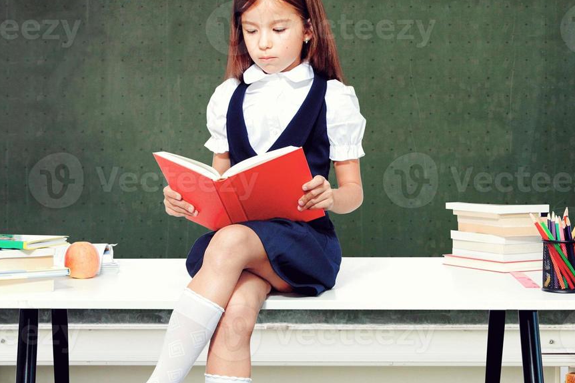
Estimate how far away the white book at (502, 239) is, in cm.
242.0
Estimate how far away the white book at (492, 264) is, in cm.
241.6
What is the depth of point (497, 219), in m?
2.41
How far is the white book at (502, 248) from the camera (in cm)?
241.2
